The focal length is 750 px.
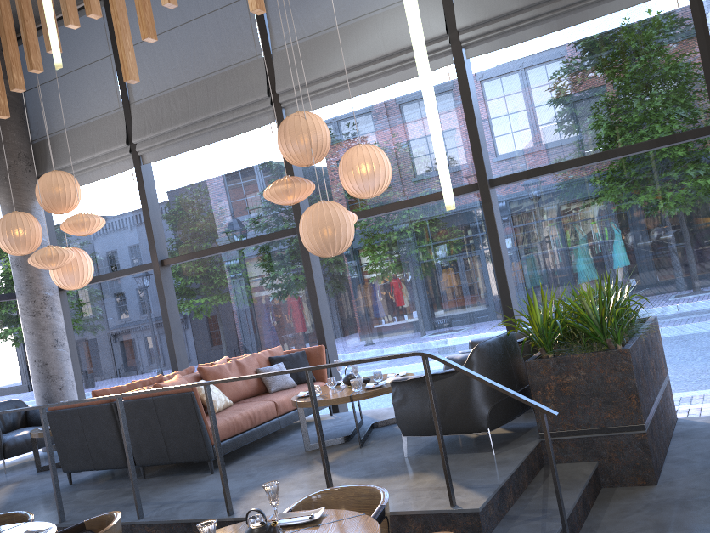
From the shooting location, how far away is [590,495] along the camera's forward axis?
470 centimetres

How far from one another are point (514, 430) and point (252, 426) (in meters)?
2.33

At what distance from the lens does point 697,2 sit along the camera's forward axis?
244 inches

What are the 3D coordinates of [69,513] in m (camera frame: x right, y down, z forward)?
(-2.15, 1.86, 5.66)

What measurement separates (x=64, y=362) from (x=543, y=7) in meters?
6.93

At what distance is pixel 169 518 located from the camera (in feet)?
16.3

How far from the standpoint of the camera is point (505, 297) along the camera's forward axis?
709cm

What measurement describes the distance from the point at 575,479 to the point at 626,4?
13.5 ft

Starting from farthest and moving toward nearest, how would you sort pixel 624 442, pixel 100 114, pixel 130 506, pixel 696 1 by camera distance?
pixel 100 114, pixel 696 1, pixel 130 506, pixel 624 442

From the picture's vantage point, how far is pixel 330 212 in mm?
6239

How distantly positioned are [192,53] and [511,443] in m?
5.79

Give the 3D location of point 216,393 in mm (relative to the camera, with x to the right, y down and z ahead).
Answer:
(-1252, 1142, 6792)

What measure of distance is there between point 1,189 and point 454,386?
692 cm

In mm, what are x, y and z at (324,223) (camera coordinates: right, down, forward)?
(-255, -356, 6204)

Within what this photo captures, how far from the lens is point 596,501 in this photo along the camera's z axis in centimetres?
475

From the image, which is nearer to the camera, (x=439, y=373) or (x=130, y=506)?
(x=439, y=373)

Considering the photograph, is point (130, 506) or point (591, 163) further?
point (591, 163)

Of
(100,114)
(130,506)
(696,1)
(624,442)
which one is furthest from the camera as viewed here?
(100,114)

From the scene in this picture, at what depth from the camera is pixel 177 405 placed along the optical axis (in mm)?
6097

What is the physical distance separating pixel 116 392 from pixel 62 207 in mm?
2482

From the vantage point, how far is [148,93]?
29.3 ft

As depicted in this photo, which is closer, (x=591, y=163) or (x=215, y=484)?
(x=215, y=484)

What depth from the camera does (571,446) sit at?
5.08 m
